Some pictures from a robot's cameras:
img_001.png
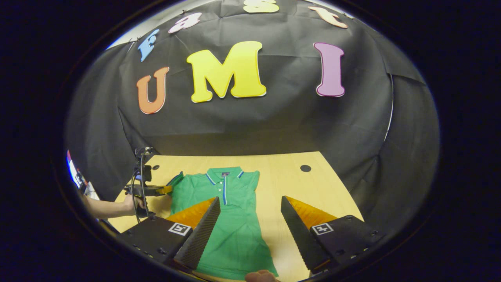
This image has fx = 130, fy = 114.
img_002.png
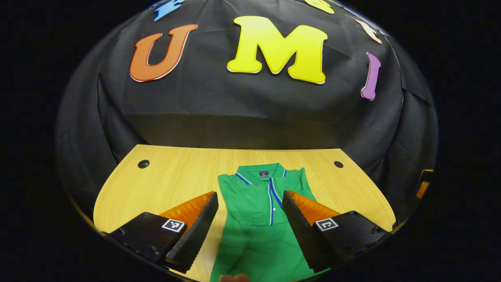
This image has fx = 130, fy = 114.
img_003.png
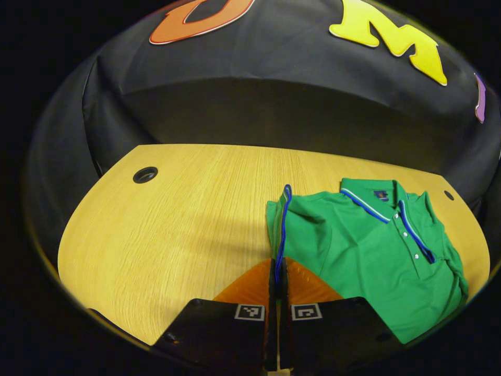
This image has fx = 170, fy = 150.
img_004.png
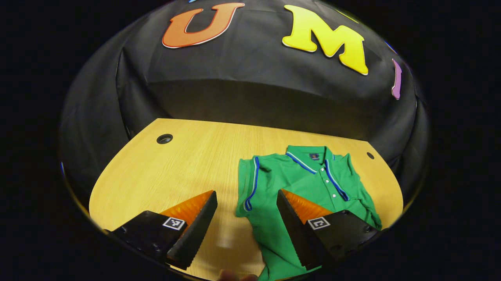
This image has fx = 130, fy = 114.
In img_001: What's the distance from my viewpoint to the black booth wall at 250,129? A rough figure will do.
Looks like 577 mm.
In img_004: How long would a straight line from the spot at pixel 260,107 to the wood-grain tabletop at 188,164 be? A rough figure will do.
I'd say 282 mm.
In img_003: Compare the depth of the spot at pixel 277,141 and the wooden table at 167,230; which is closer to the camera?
the wooden table at 167,230
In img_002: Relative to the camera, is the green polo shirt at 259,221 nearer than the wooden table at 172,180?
Yep.
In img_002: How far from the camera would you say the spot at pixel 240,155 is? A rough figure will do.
It's roughly 506 mm from the lens.
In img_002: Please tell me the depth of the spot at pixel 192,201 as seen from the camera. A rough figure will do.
It's 106 mm away.
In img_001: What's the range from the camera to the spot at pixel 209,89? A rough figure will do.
It's about 480 mm away.
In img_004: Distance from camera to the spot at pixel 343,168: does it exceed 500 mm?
Nope.
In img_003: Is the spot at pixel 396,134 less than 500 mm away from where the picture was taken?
Yep.
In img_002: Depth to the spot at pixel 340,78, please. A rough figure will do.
344 mm or so.
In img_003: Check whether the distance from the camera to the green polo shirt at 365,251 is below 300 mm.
Yep.
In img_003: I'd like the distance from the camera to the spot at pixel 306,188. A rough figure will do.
259 mm.
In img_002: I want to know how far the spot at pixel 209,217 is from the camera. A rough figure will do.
It's about 103 mm away.
